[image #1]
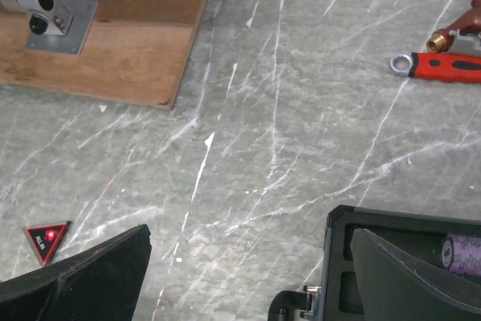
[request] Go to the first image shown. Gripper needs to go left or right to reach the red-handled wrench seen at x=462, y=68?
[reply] right
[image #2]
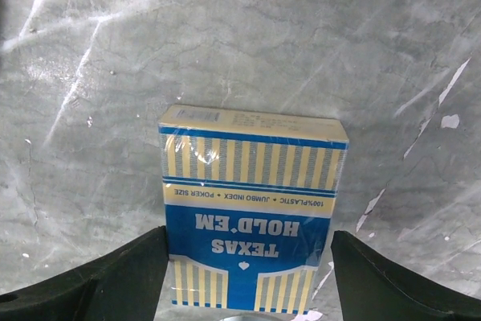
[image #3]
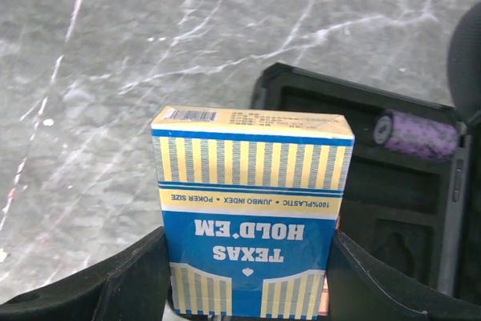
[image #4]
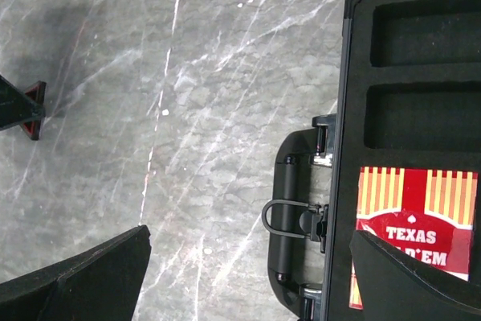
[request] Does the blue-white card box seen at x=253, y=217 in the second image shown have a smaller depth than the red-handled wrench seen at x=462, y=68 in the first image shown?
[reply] Yes.
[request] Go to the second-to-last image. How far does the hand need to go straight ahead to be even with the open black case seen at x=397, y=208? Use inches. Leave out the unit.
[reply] 5.3
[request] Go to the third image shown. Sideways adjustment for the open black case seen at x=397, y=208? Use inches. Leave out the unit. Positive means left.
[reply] -5.6
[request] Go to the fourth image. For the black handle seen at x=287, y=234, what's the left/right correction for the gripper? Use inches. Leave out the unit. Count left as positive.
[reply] -1.0
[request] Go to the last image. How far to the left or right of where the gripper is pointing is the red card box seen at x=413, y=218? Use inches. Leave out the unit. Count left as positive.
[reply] -3.8
